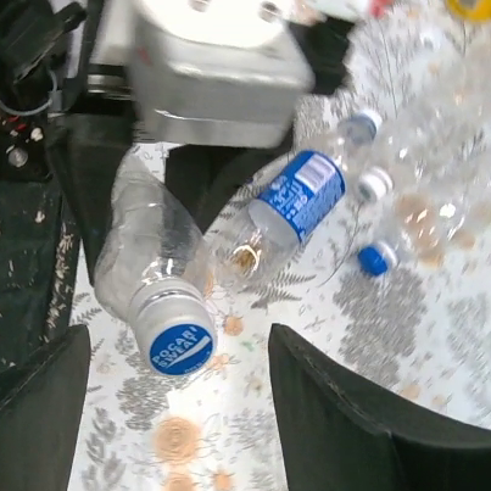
Between the white cap at (172,323) and the flowered table cover at (467,334), which sits closer to the robot's fingertips?
white cap
quick one: does the blue cap at (374,264) have to move left or right to line up with the gripper?
left
Would the fingertips stop short of the blue cap at (374,264) with the gripper advancing 20 inches? Return a boolean.
false
